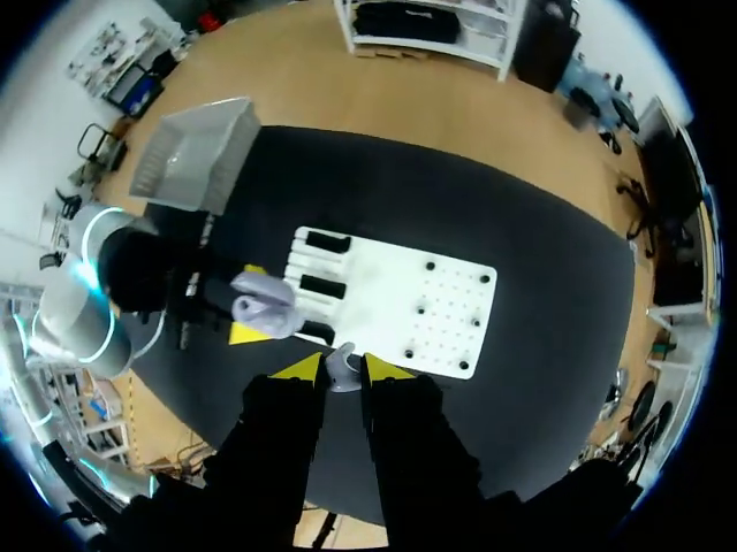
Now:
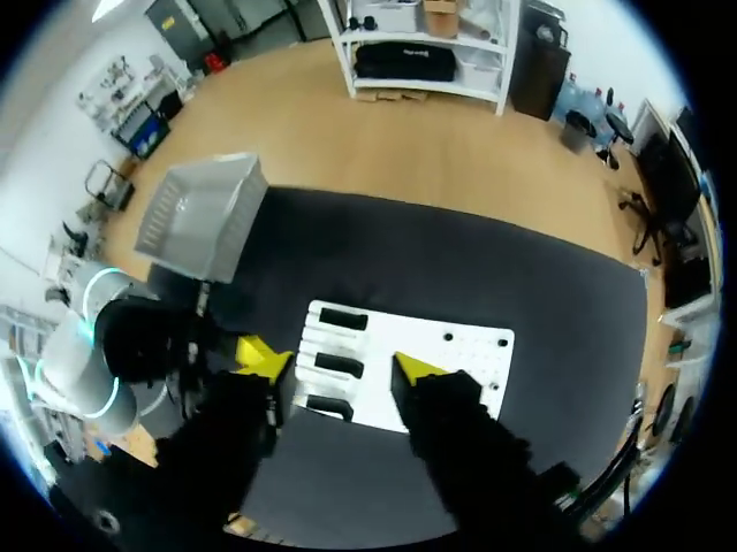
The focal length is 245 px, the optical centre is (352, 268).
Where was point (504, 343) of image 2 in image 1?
[487, 279]
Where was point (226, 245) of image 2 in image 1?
[219, 178]
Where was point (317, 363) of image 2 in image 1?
[302, 286]
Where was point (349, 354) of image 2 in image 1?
[333, 278]
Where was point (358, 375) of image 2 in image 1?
[341, 296]
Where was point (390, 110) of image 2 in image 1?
[390, 66]
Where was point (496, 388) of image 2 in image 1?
[478, 323]
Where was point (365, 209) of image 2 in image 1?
[355, 145]
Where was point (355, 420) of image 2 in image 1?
[335, 344]
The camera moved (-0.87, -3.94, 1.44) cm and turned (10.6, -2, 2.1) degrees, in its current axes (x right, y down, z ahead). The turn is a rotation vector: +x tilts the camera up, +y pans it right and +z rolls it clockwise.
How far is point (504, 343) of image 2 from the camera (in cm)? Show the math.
In image 1: (487, 279)
Lens distortion: too large to triangulate
Depth ≈ 26.7 cm
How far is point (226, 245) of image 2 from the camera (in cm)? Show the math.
In image 1: (219, 178)
Lens distortion: too large to triangulate
Depth ≈ 36.9 cm
